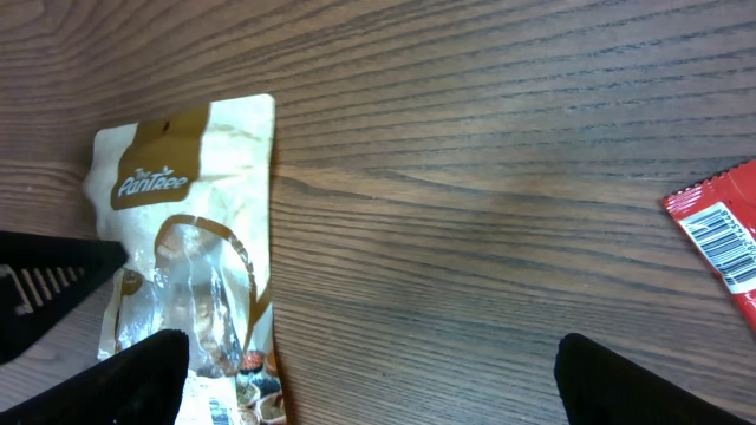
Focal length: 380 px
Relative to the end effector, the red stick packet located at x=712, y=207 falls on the right.
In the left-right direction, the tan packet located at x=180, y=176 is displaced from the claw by 12.4cm left.
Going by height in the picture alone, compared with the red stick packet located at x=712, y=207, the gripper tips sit lower.
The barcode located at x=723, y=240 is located 14.9cm from the end effector's fingertips.
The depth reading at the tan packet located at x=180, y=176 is 24.0cm.
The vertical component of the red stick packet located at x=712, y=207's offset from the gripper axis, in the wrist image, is 1.0cm up.
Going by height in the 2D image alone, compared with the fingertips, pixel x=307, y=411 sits lower.
